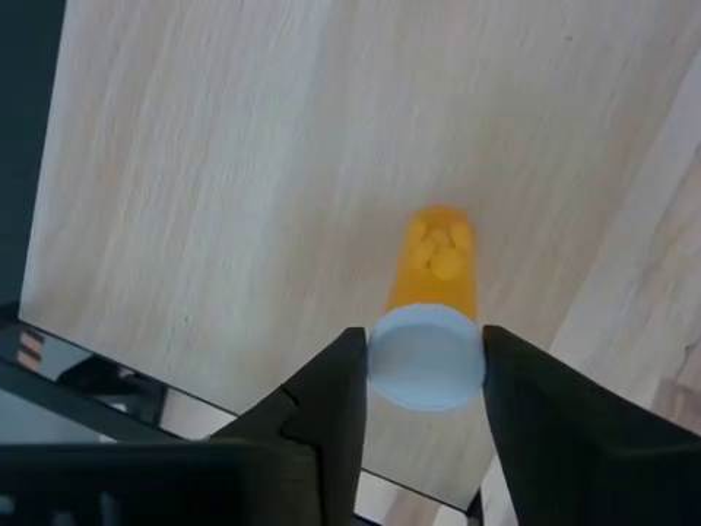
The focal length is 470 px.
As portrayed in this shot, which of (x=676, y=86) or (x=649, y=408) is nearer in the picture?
(x=676, y=86)

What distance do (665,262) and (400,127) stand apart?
21.9 centimetres

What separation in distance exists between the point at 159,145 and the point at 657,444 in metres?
0.168

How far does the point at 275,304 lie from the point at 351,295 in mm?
29

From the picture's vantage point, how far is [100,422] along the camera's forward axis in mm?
163

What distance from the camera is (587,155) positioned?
14.0 cm

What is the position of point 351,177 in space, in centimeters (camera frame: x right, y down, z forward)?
(0.1, -2.8, 15.7)

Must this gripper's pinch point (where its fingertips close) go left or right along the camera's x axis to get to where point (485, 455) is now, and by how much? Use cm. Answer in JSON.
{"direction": "right", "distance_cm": 3.3}

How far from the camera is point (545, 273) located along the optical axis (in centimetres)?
15.0

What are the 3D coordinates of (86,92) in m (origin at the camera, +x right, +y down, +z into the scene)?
(-0.093, -0.060, 0.172)

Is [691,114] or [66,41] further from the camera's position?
[691,114]

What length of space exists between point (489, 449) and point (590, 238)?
83mm

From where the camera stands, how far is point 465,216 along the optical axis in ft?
0.492

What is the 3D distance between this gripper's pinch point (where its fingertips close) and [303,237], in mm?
72

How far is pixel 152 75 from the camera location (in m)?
0.165

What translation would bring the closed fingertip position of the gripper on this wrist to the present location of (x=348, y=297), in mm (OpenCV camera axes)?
(-17, -8, 58)

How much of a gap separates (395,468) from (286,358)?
0.192 feet

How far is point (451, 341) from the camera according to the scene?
0.095 metres

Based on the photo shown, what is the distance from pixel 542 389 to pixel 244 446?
51mm

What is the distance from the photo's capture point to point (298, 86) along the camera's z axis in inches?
6.10

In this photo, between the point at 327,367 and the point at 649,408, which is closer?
the point at 327,367

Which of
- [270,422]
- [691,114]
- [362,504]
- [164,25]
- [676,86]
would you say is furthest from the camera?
[362,504]

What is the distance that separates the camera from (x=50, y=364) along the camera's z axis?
184 millimetres

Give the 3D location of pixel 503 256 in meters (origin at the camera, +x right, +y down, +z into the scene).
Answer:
(0.050, -0.002, 0.152)

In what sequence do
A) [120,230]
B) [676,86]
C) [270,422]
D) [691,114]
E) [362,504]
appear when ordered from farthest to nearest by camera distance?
[362,504] → [691,114] → [120,230] → [676,86] → [270,422]

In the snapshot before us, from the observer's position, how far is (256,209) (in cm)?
16.7

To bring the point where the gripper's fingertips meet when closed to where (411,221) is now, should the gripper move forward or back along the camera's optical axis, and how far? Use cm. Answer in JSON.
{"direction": "forward", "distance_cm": 4.4}
